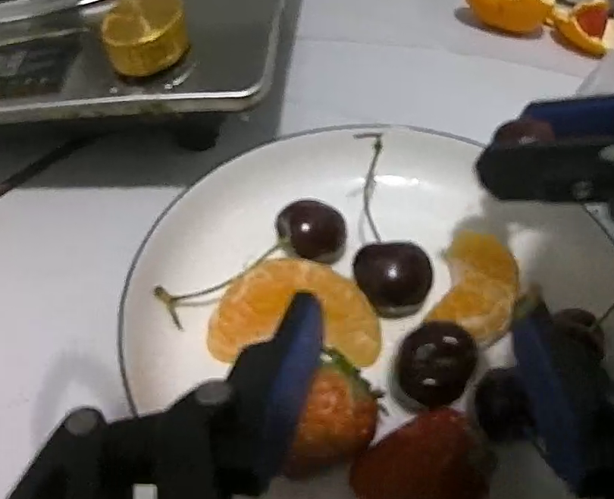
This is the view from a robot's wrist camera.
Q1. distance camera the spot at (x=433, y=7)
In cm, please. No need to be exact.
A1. 42

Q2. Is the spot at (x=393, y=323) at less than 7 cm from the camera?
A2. no

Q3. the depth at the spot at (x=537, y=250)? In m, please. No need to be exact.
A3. 0.18

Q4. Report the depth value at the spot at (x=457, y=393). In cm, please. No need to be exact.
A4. 13

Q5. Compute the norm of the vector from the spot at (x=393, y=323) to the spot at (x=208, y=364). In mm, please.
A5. 68

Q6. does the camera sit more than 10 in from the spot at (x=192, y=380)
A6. no

